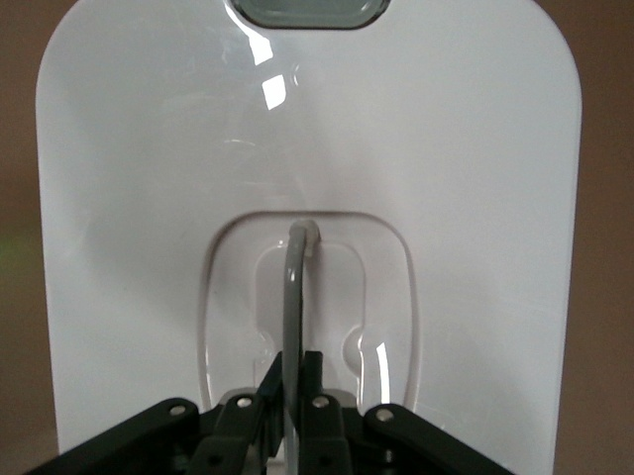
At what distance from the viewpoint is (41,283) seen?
52.4 cm

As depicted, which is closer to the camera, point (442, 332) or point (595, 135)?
point (442, 332)

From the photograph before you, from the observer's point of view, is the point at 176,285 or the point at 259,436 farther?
the point at 176,285

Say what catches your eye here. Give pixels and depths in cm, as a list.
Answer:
- handle (294, 296): 14.8 cm

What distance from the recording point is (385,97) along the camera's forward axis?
0.579 ft

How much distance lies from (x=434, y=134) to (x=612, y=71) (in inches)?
13.95

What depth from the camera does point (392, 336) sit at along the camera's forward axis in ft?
0.64

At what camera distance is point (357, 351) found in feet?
0.64

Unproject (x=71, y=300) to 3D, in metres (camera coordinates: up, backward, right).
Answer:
(-0.029, -0.190, -0.124)

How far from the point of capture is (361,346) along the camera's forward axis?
0.19m

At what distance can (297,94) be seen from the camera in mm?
175

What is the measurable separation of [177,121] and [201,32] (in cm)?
4.1

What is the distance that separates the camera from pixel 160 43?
0.17 metres

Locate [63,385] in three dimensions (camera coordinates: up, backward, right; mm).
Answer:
(-75, -198, -133)

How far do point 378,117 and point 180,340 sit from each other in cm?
14.7

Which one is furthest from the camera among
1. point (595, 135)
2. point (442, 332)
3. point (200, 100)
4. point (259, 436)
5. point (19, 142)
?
point (19, 142)

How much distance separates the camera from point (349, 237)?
0.626 ft

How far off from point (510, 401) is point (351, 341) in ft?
0.30
